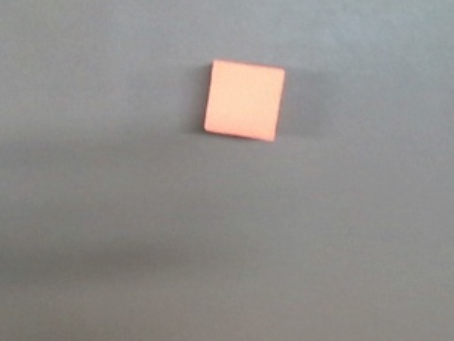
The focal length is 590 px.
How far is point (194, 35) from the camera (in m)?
0.537
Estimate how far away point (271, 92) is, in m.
0.495
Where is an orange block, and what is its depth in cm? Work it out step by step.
Pixel: (244, 99)
Edge pixels: (208, 95), (279, 105)
Size in pixels = sqrt((279 - 208)^2 + (105 - 95)^2) = 72 px
Actual size ≈ 6.1 cm
Depth = focal length * actual size / size in pixels = 590 * 6.1 / 72 = 50.0 cm
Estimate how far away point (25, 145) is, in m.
0.570
